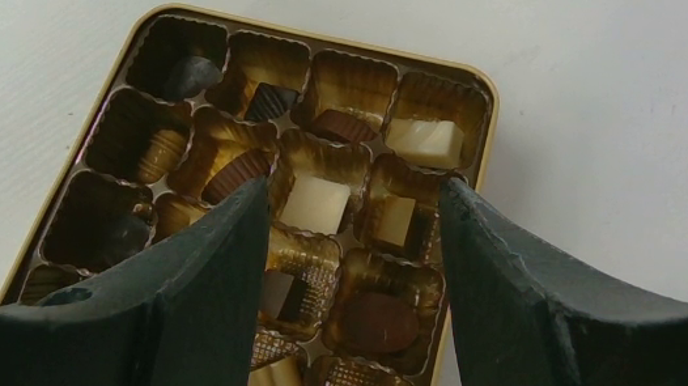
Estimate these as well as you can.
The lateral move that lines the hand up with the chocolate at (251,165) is 49 millimetres to the left.
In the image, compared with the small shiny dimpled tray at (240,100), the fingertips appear lower.
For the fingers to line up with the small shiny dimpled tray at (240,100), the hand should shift 58 millimetres to the left.
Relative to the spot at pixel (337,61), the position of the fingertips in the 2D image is lower.
